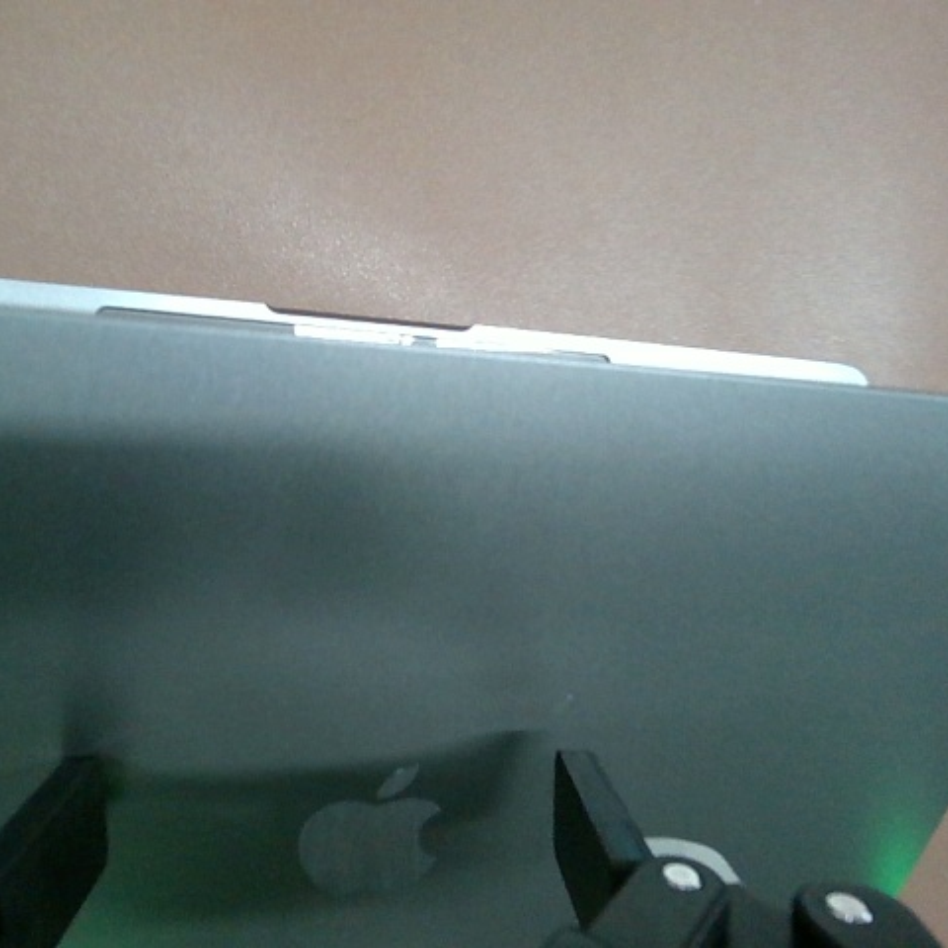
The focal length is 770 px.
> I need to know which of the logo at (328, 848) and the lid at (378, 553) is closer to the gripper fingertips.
logo
